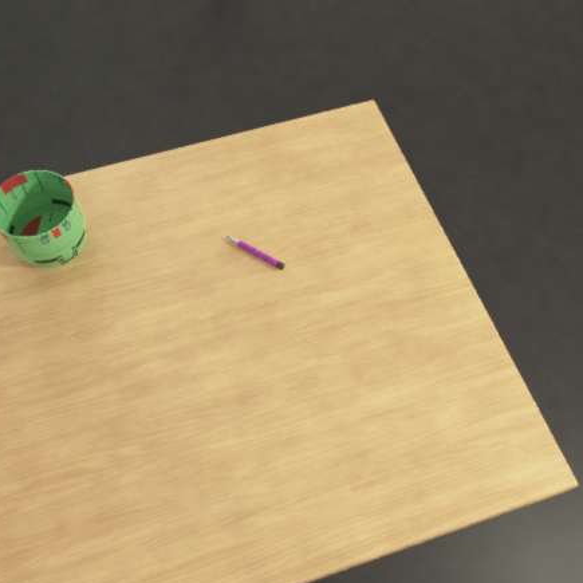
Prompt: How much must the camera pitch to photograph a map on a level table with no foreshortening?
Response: 30°

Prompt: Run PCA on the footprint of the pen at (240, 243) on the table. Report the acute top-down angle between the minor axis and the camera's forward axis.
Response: 32°

